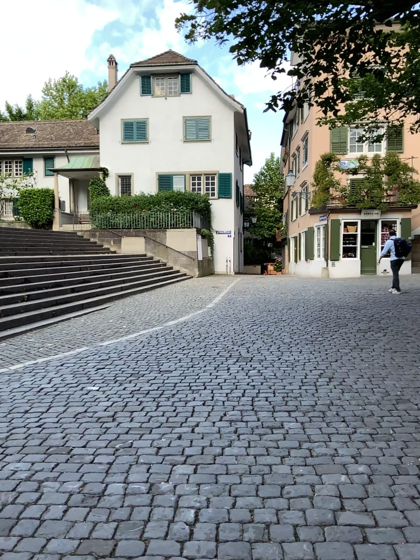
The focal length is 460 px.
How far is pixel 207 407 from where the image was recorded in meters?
4.11

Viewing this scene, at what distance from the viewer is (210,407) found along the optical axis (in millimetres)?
4109

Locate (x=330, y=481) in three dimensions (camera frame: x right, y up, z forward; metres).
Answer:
(0.71, -1.21, 2.78)

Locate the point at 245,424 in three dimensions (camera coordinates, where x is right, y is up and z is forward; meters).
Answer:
(0.27, -1.16, 3.70)

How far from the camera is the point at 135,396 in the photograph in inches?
175

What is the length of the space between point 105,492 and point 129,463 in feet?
1.16

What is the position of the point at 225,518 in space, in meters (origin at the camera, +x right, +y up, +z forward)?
(0.08, -1.26, 2.43)

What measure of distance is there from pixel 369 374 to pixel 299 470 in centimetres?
219

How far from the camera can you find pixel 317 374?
4918 millimetres

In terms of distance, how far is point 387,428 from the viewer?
3492mm

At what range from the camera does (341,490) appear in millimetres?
2682

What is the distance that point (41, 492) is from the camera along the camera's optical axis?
2.75 meters

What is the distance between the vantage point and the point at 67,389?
15.4ft

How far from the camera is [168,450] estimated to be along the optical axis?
10.7 ft

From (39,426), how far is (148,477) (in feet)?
4.30
